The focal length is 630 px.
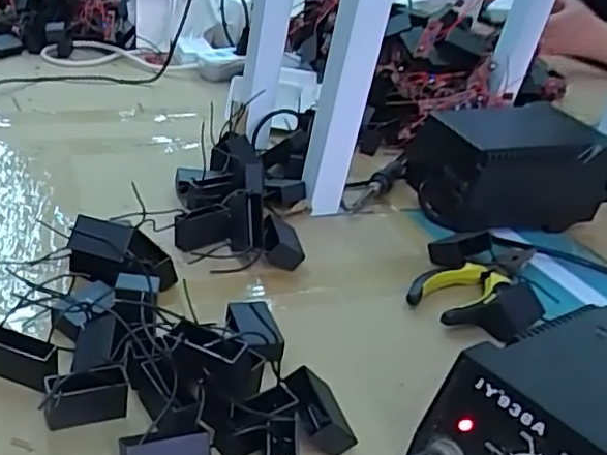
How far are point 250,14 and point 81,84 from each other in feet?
1.04

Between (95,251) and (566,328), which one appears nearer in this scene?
(566,328)

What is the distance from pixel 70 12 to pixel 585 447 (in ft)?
3.01

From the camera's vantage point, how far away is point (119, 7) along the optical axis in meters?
1.00

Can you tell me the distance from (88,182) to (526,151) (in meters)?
0.42

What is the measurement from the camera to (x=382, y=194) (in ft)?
2.29

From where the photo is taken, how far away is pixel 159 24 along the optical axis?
3.317 ft

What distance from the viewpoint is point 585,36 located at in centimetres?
124.6

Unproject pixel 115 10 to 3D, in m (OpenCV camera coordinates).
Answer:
(-0.295, -0.342, 0.976)

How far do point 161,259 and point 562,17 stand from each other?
974 millimetres

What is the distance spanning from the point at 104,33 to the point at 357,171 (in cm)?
48.2

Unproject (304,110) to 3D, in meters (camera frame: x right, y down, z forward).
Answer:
(-0.004, -0.144, 0.817)

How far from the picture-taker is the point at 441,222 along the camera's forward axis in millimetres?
672

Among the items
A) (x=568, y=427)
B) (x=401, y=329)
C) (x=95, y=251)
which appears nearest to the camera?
(x=568, y=427)

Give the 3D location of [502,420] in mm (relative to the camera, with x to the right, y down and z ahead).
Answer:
(94, 96, 340)

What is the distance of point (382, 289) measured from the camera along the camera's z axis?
0.55 m

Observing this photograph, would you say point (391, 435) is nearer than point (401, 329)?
Yes

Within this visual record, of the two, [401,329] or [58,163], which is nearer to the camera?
[401,329]

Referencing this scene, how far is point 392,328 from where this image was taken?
1.685ft

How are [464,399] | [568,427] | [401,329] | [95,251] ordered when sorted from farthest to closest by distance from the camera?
1. [401,329]
2. [95,251]
3. [464,399]
4. [568,427]

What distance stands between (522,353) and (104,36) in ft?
2.70

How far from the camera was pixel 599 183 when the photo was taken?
692 millimetres

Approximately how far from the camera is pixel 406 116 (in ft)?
2.66
